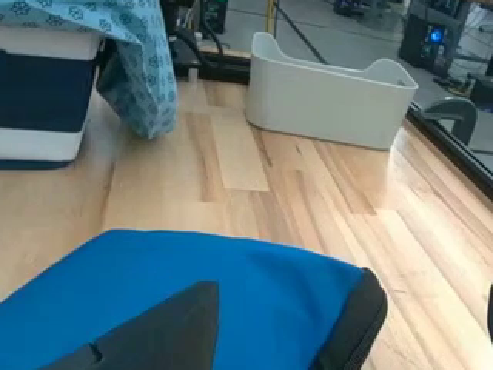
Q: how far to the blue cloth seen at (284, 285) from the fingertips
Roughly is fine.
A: 13 cm.
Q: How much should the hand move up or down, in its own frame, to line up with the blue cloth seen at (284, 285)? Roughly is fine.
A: 6 cm down.
